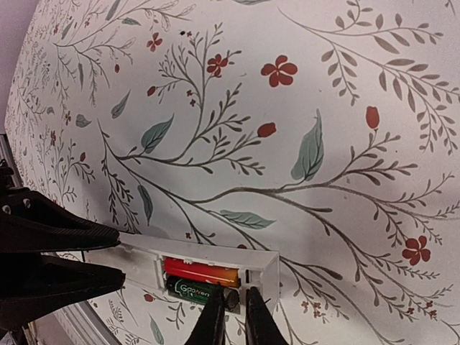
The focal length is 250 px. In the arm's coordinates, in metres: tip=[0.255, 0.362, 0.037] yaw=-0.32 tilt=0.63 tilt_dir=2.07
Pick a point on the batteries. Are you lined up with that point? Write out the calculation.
Batteries: at (205, 273)
Where the gripper would land if lowered straight down: (240, 290)
Error right in the picture ≈ -0.017 m
Error up in the picture ≈ 0.005 m
Picture right, in the arm's axes = (cos(yaw), sin(yaw)) = (cos(-0.32), sin(-0.32)) = (0.949, -0.315)
Picture up, in the arm's axes = (-sin(yaw), cos(yaw)) = (0.315, 0.949)
Move = error right × picture right + error up × picture up = -0.017 × (0.949, -0.315) + 0.005 × (0.315, 0.949) = (-0.015, 0.010) m
Goal = tip + move = (0.255, 0.362) + (-0.015, 0.010) = (0.240, 0.372) m
Length of the move = √((-0.015)² + 0.010²) = 0.018 m
Lined up (within 0.02 m)? 0.018 < 0.02, so yes
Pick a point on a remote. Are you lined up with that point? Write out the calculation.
Remote: at (133, 261)
Where the gripper would land if lowered straight down: (240, 290)
Error right in the picture ≈ -0.068 m
Error up in the picture ≈ 0.001 m
Picture right, in the arm's axes = (cos(yaw), sin(yaw)) = (cos(-0.32), sin(-0.32)) = (0.949, -0.315)
Picture up, in the arm's axes = (-sin(yaw), cos(yaw)) = (0.315, 0.949)
Move = error right × picture right + error up × picture up = -0.068 × (0.949, -0.315) + 0.001 × (0.315, 0.949) = (-0.064, 0.022) m
Goal = tip + move = (0.255, 0.362) + (-0.064, 0.022) = (0.191, 0.384) m
Length of the move = √((-0.064)² + 0.022²) = 0.068 m
Lined up (within 0.02 m)? 0.068 ≥ 0.02, so no
